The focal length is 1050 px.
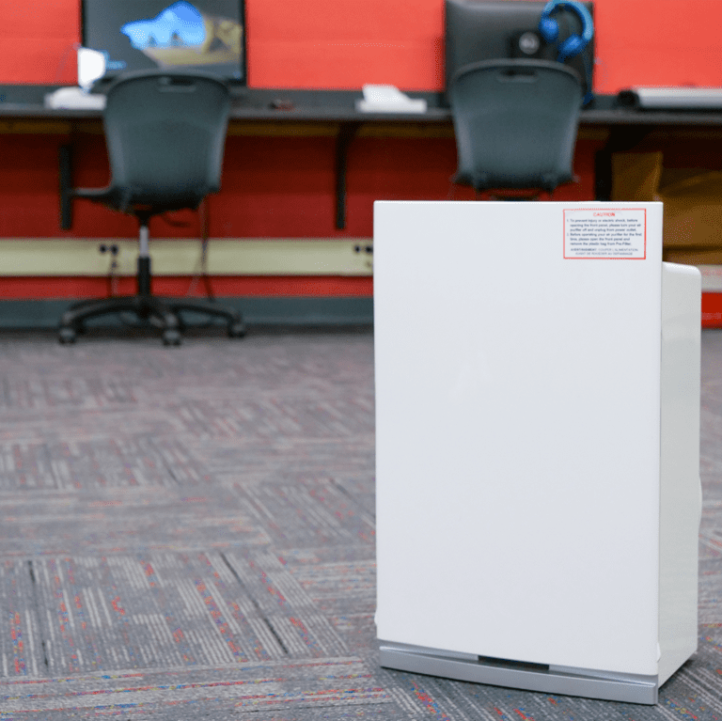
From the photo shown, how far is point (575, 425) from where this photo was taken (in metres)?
0.85

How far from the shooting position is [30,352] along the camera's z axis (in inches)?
130

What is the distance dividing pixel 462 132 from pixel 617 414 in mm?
2759

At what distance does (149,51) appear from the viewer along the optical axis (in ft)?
12.7

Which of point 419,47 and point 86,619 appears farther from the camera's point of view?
point 419,47

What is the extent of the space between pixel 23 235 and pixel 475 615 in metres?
3.58

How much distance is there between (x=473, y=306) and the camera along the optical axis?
86 centimetres

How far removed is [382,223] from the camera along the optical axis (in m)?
0.89

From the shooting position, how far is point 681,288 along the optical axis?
2.80ft

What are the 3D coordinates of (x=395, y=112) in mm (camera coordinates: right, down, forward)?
(118, -851, 3611)

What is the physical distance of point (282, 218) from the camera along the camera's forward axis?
4266 millimetres

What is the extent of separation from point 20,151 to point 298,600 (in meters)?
3.38

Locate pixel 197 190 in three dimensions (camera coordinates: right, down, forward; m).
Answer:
(-0.53, -0.55, 3.42)

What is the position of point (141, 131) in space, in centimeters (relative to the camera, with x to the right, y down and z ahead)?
(-69, -72, 332)

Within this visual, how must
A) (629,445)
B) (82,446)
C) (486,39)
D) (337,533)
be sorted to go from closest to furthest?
1. (629,445)
2. (337,533)
3. (82,446)
4. (486,39)

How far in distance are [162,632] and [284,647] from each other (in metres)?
0.13

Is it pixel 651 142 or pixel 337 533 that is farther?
pixel 651 142

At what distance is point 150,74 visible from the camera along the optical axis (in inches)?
128

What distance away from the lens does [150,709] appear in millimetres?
858

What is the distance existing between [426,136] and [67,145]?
1.41 meters

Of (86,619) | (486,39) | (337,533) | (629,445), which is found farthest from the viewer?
(486,39)

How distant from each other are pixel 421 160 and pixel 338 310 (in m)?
0.70

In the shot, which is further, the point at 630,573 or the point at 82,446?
the point at 82,446
